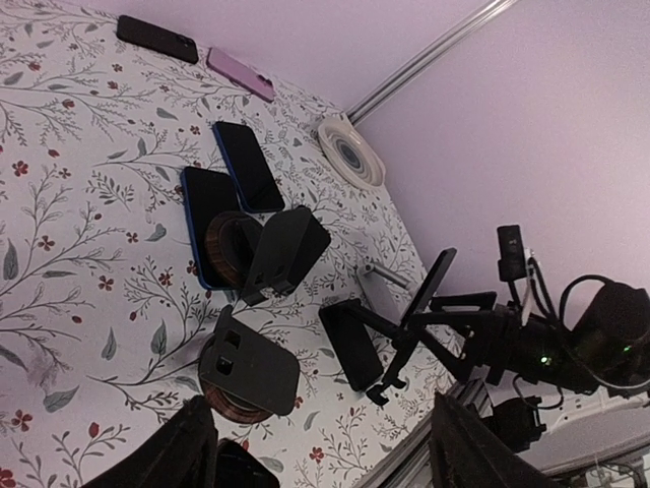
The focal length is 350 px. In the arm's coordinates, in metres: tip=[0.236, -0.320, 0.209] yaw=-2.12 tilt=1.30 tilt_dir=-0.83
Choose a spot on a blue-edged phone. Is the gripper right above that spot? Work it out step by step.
Blue-edged phone: pixel (210, 195)
Going straight down, the gripper lands at: (129, 440)
Gap right in the image ≈ 0.007 m
Gap up in the image ≈ 0.262 m
Image right, in the arm's axes = (cos(yaw), sin(yaw)) = (cos(-2.12), sin(-2.12)) = (-0.522, -0.853)
Image up, in the arm's axes = (-sin(yaw), cos(yaw)) = (0.853, -0.522)
Move = gap right × image right + gap up × image up = 0.007 × (-0.522, -0.853) + 0.262 × (0.853, -0.522) = (0.220, -0.143) m
Goal = tip + move = (0.236, -0.320) + (0.220, -0.143) = (0.456, -0.463) m
Distance to move = √(0.220² + (-0.143)²) = 0.262 m
Lined up (within 0.02 m)? 0.262 ≥ 0.02, so no
